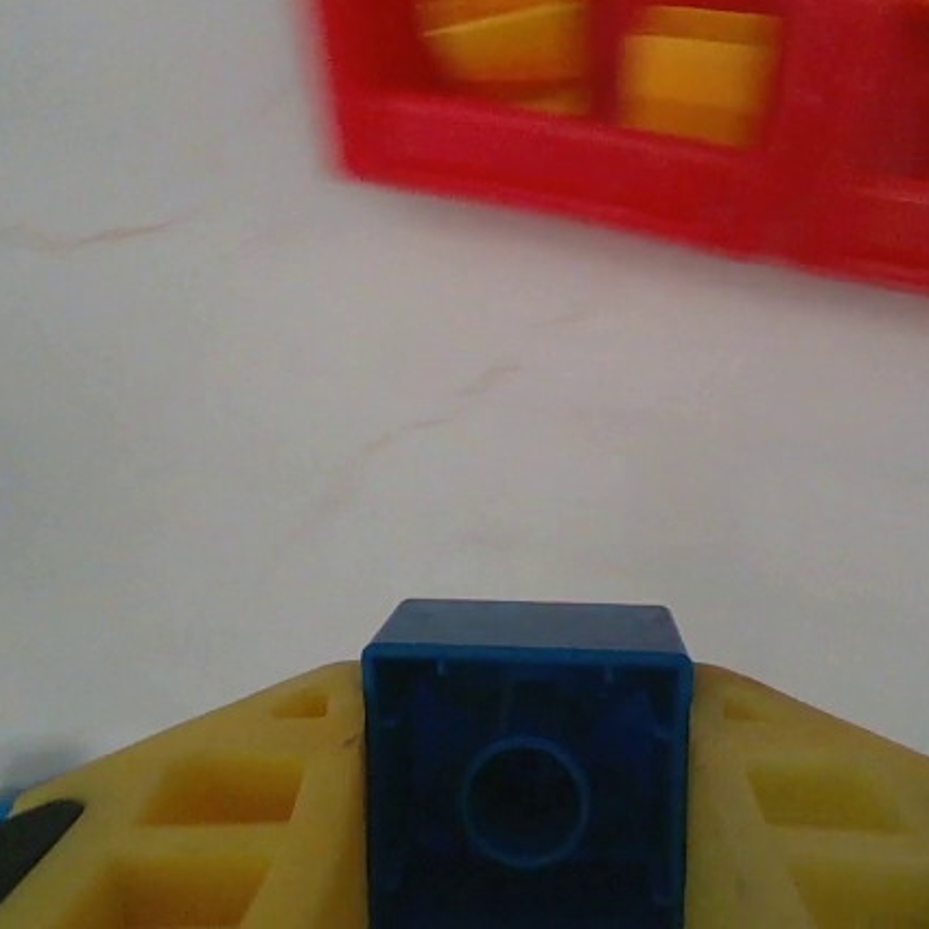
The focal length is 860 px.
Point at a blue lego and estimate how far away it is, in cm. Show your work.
Position in the image: (527, 726)
Endpoints: (368, 763), (685, 763)
Apparent size = 685 - 368 = 317 px
Real size: about 2.7 cm
Distance = focal length * real size / apparent size = 860 * 2.7 / 317 = 7.3 cm
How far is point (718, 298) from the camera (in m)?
0.24
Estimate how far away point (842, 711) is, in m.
0.23
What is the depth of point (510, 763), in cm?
7.8
